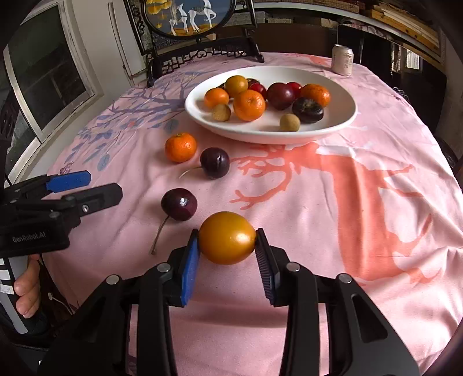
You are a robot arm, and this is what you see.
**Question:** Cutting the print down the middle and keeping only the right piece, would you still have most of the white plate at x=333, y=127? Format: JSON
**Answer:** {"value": "yes"}

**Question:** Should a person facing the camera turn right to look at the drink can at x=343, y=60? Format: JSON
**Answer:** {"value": "no"}

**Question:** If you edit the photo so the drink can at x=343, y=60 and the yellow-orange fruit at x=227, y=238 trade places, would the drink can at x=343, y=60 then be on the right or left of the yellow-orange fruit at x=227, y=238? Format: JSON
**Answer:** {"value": "left"}

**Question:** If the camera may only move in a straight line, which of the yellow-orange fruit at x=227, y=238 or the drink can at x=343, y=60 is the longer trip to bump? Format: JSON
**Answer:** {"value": "the drink can"}

